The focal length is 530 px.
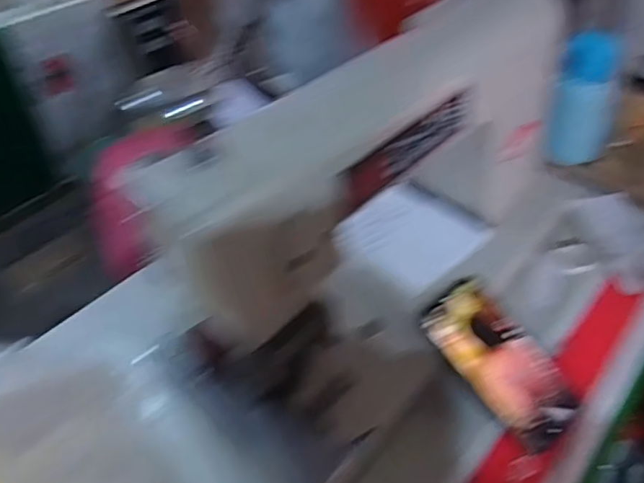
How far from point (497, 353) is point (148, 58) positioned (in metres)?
1.616

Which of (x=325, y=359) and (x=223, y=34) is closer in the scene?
(x=325, y=359)

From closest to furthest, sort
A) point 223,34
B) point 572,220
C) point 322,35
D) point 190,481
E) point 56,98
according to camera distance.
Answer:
point 190,481, point 572,220, point 322,35, point 56,98, point 223,34

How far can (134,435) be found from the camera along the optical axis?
522 mm

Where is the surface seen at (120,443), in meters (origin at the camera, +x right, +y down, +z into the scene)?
(-0.177, 0.181, 0.509)

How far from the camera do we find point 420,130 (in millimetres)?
435

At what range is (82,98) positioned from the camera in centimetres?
168.7

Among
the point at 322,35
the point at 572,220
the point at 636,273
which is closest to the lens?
the point at 636,273

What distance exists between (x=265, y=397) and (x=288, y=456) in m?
0.055

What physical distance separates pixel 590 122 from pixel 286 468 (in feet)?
1.824

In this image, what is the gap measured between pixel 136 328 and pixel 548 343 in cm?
47.8

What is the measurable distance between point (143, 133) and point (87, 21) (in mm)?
368

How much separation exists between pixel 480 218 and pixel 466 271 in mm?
66

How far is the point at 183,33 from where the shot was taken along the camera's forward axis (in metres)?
1.815

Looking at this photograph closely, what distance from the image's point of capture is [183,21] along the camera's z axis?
179.8 centimetres

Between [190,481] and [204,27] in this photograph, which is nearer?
[190,481]

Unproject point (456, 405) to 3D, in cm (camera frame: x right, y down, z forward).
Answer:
(13.8, 16.7, 53.2)

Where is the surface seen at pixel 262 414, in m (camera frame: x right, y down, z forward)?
(-0.051, 0.157, 0.497)

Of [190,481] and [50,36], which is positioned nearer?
[190,481]

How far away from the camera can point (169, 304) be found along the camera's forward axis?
2.205 feet

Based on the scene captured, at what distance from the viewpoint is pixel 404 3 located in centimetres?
112.7

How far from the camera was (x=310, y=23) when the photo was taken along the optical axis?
1.447 meters

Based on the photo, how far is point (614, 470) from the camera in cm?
112.1
